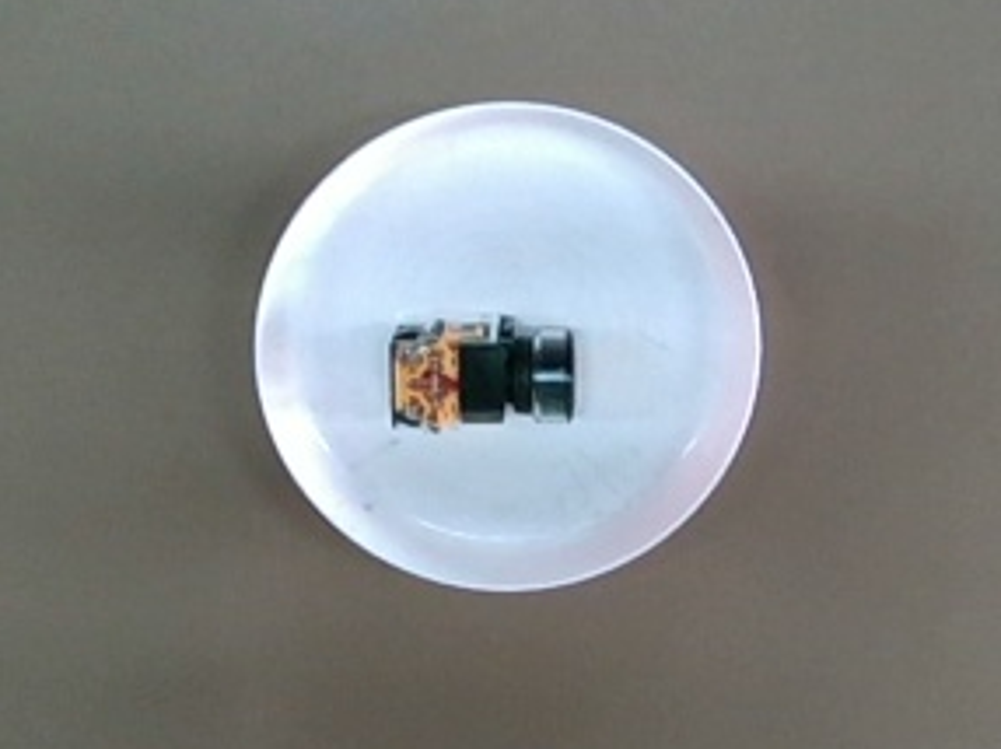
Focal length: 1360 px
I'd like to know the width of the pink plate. My estimate is 0.184 m.
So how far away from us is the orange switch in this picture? 0.479 m, roughly.
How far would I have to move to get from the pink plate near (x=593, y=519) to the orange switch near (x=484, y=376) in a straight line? Roughly 0.081 m.
